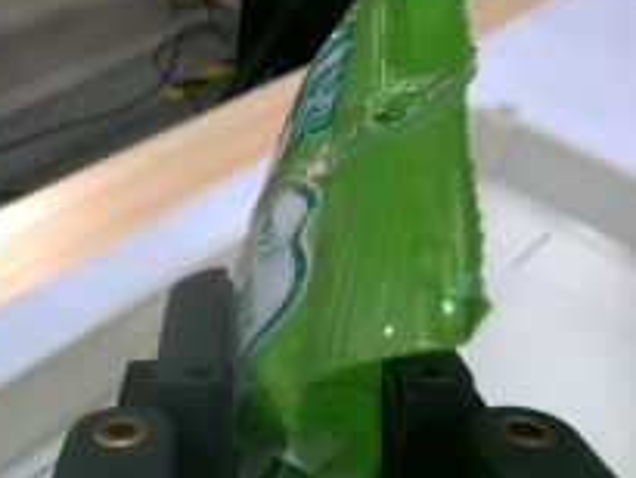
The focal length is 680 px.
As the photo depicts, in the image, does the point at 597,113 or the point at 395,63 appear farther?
the point at 597,113

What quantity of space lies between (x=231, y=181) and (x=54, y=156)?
1.214 metres

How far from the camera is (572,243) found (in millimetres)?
335

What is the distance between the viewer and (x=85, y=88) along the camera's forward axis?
5.402 feet

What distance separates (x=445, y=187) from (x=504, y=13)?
0.527 metres

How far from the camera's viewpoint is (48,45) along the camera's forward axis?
177.0 centimetres

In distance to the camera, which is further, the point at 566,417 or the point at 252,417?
the point at 566,417

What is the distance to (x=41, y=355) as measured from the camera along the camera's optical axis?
0.198 meters

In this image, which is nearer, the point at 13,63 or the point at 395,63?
the point at 395,63

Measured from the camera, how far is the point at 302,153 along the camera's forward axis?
9.6cm

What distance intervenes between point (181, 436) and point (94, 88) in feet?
5.637

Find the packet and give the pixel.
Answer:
(361,206)

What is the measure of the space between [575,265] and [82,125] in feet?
4.548

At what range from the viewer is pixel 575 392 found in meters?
0.268

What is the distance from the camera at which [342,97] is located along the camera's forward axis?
98 millimetres

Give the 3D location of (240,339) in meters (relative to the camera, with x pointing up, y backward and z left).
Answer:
(-0.013, -0.086, 0.010)

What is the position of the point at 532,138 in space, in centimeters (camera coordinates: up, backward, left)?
(4.8, -34.5, -10.1)

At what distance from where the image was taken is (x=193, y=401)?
2.91 inches
